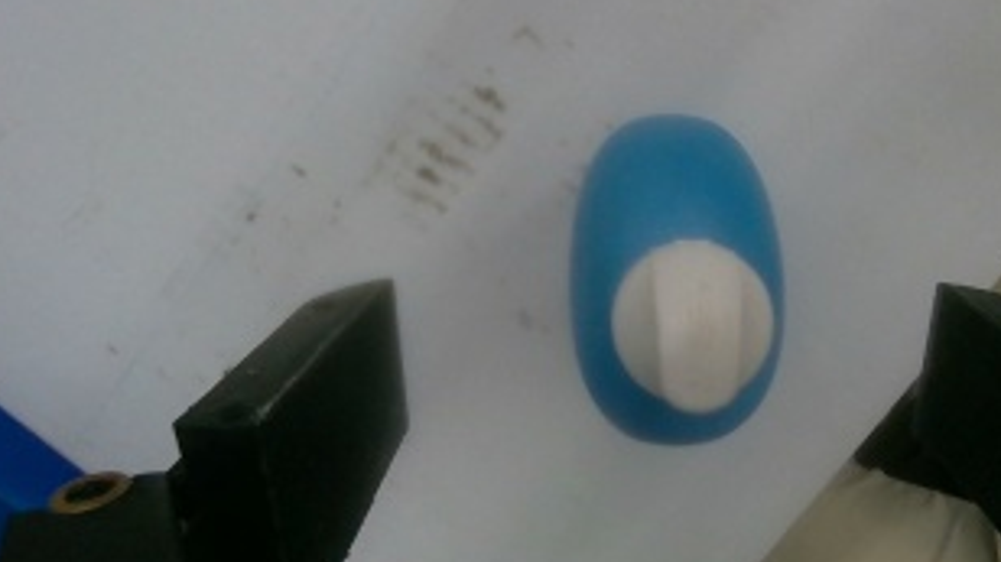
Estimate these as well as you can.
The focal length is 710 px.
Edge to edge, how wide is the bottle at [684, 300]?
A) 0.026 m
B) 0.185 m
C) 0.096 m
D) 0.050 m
D) 0.050 m
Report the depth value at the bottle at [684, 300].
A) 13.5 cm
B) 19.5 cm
A) 13.5 cm
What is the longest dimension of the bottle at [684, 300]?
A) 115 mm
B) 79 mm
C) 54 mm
B) 79 mm
